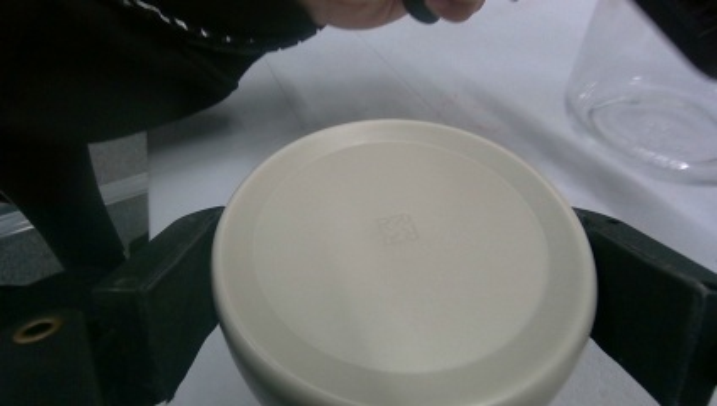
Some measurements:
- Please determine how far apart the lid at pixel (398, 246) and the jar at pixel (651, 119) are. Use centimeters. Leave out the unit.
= 26.3
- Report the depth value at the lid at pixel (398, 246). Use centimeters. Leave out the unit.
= 7.7
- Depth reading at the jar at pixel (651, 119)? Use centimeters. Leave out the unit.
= 24.7
